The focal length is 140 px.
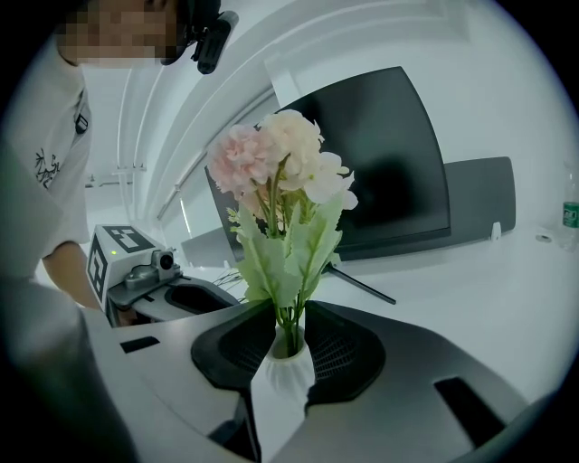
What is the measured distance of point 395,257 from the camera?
1.137 feet

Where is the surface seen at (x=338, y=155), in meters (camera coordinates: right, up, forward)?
(0.094, 0.147, 0.236)

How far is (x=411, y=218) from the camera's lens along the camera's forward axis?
210 mm

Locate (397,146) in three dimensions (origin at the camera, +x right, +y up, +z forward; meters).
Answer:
(0.195, 0.154, 0.187)

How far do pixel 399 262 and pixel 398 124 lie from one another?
336 mm

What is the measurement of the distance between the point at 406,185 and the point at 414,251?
0.786 ft

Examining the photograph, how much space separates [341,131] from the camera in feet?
0.719

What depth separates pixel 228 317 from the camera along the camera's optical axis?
6.5 cm

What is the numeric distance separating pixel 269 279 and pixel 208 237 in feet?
2.701

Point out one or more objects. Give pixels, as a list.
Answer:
- bottle (570, 214)
- small white ribbed vase (284, 374)

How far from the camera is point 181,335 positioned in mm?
43

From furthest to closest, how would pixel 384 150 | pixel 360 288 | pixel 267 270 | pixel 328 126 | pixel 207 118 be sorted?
pixel 207 118 → pixel 360 288 → pixel 328 126 → pixel 384 150 → pixel 267 270

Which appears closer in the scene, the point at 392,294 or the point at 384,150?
the point at 384,150

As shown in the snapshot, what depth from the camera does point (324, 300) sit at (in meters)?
0.293

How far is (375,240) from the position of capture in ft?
0.831

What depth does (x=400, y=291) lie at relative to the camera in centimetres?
22.9

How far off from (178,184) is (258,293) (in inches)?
77.53

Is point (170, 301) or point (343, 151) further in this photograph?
point (343, 151)
